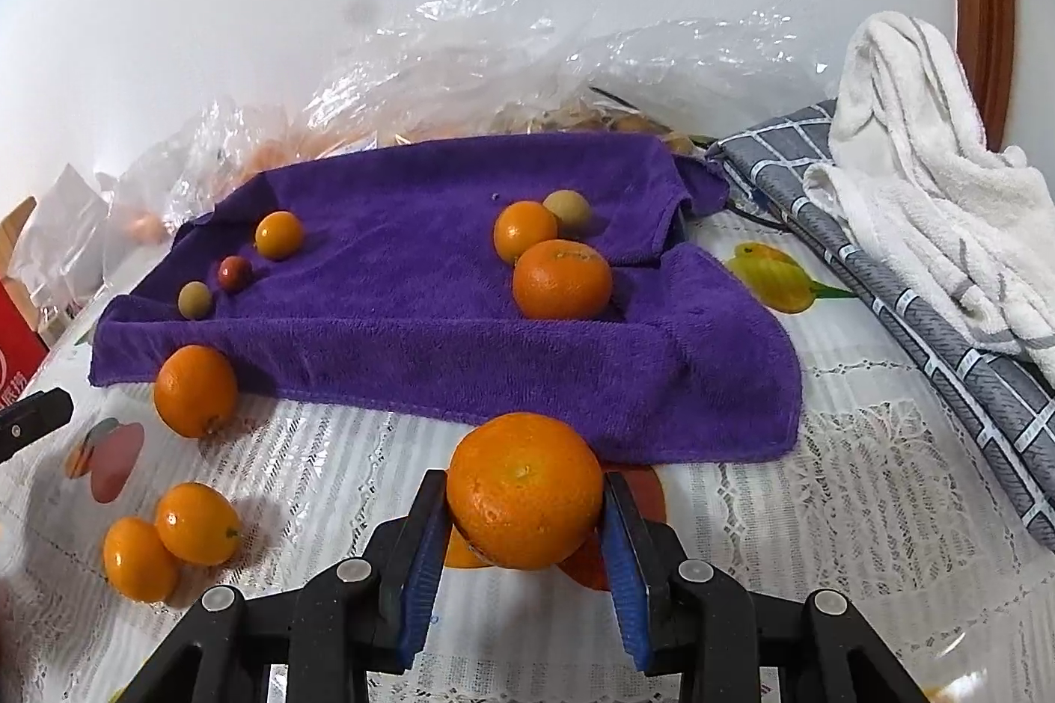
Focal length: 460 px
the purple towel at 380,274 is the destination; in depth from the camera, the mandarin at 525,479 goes farther
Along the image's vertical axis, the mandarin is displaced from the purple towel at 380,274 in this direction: down.
